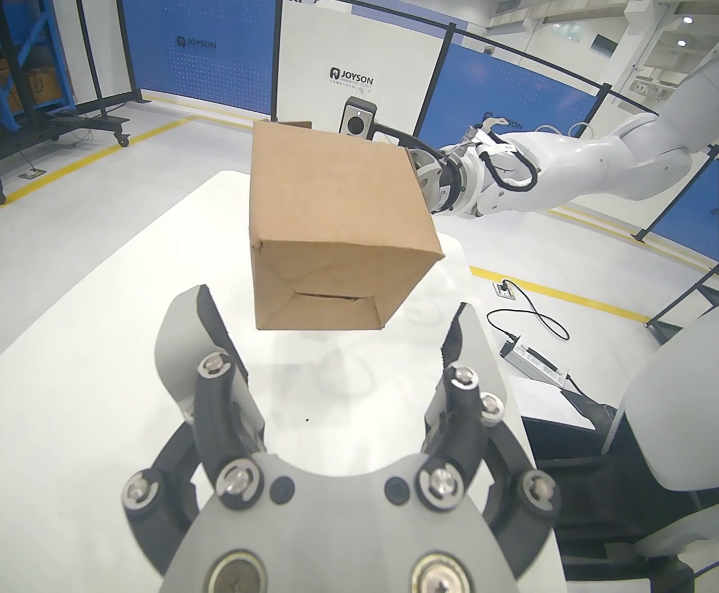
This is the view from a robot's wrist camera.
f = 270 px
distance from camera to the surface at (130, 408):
25 cm
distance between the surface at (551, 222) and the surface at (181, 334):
336 cm
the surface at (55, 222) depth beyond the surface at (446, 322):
80 cm
